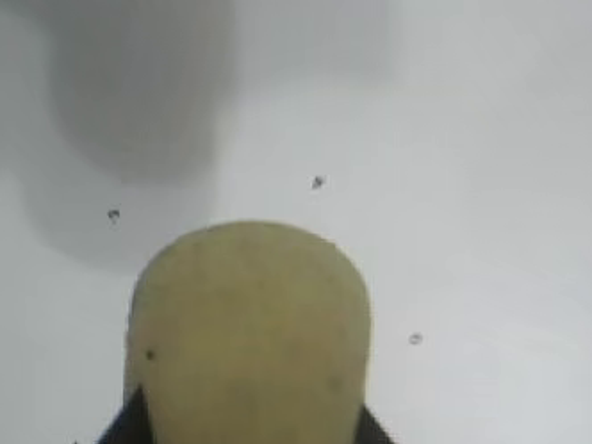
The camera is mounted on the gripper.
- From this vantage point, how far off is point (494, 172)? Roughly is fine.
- Close to 21 cm.
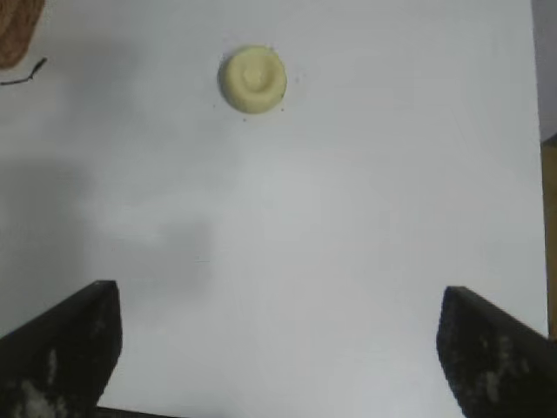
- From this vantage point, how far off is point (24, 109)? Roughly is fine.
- Close to 41 cm.
